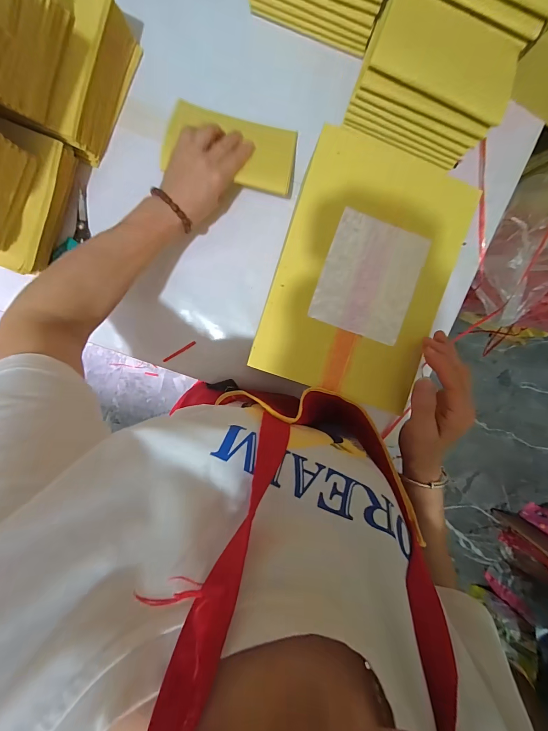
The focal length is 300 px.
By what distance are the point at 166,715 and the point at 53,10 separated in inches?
21.86

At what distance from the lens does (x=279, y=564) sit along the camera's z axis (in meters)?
0.166

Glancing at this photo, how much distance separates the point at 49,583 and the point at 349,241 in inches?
12.05

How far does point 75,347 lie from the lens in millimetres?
292

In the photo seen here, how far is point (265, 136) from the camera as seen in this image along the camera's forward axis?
429 mm

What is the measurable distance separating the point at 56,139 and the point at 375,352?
0.440 metres

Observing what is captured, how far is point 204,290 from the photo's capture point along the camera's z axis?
1.531ft

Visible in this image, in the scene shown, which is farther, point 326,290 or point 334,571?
point 326,290

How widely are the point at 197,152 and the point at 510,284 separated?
49.1 centimetres

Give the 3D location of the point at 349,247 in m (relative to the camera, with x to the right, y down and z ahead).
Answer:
(0.071, -0.110, 0.280)

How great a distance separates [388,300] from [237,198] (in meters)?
0.285

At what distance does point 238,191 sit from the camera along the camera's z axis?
0.434 meters

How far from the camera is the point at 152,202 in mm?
353

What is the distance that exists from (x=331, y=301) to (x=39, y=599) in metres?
0.270

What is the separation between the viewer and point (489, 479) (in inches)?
62.70

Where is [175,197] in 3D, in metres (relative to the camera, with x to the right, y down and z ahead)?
(-0.118, -0.201, 0.360)

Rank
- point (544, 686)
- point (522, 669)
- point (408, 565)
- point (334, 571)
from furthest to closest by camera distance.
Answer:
point (522, 669) > point (544, 686) > point (408, 565) > point (334, 571)

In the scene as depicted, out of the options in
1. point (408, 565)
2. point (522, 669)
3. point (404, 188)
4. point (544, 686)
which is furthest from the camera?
point (522, 669)

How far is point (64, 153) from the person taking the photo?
0.364 meters

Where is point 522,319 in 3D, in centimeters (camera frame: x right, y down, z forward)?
(55.8, -10.2, 67.4)

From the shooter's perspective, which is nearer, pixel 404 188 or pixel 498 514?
pixel 404 188

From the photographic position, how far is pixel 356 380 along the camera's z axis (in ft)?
0.950

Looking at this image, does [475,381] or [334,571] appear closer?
[334,571]
